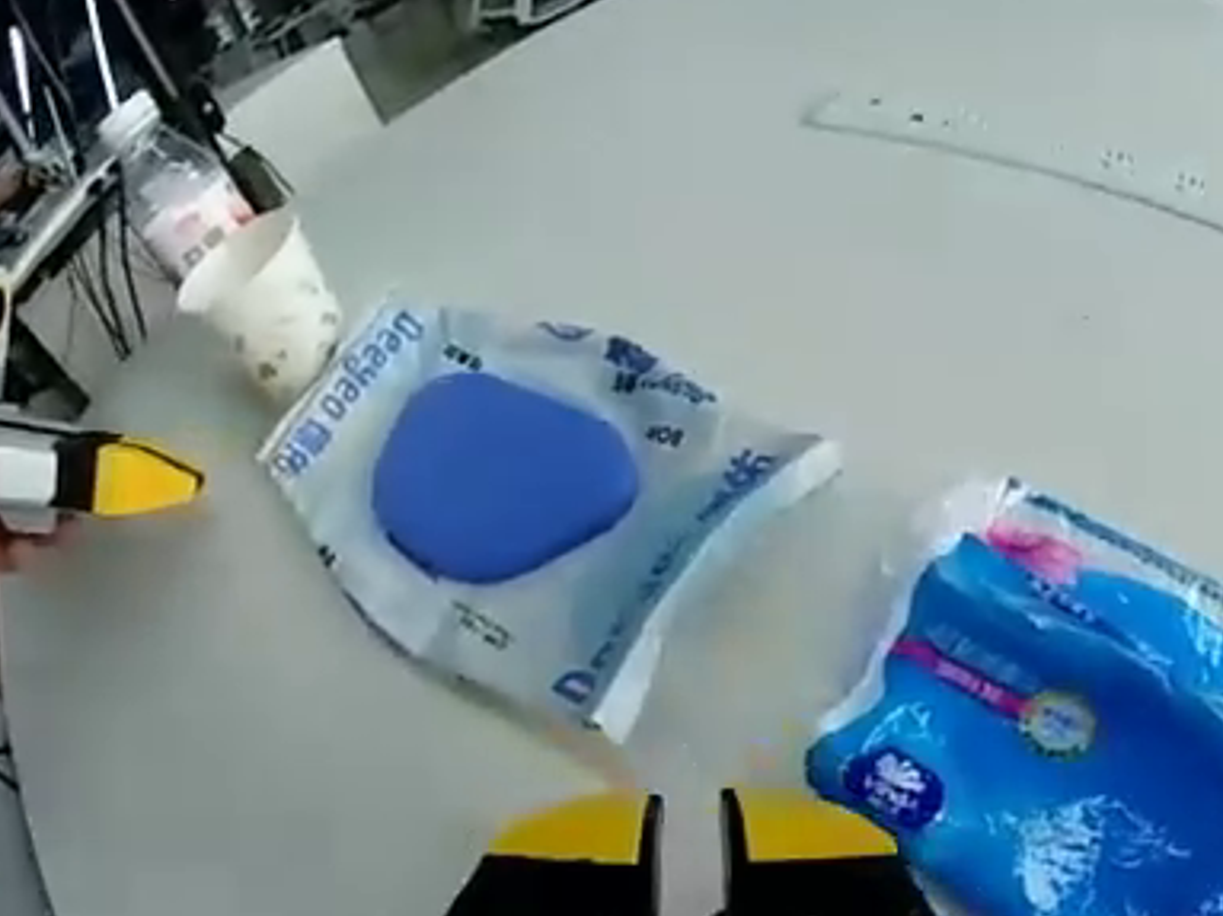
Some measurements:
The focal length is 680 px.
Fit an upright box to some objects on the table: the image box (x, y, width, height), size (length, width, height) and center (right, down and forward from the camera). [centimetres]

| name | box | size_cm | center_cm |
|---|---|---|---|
| white wet wipes pack | [259, 300, 581, 440] | [20.9, 12.8, 2.9] | [-4.3, 0.0, 22.5] |

